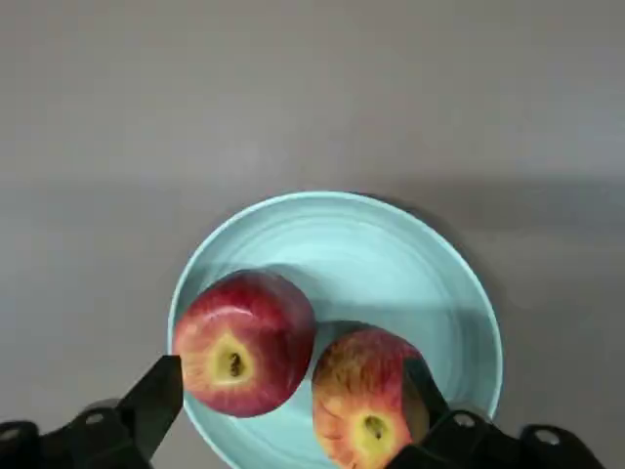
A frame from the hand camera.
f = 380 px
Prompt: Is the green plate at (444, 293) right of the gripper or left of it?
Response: right

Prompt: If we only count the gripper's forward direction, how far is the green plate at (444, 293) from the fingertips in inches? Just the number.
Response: 2.7

